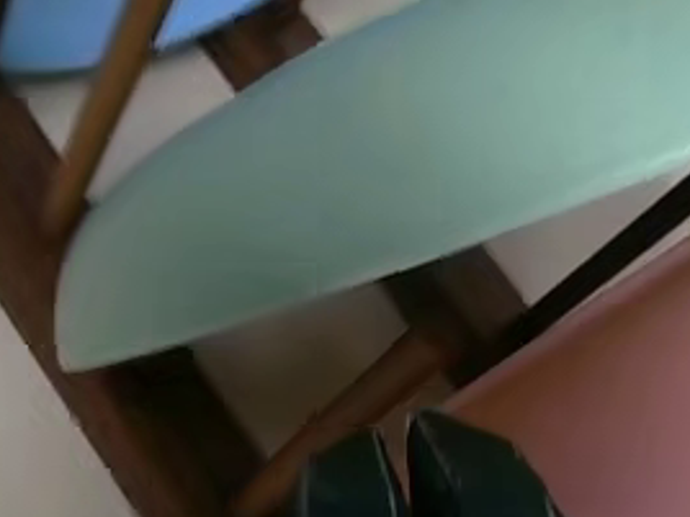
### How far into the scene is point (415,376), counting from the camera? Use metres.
about 0.190 metres

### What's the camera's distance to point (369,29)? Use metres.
about 0.111 metres

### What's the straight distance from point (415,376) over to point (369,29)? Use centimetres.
about 9.2 centimetres

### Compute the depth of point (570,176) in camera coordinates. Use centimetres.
about 9.4 centimetres

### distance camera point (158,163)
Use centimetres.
about 13.0 centimetres

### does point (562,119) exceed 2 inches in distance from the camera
yes

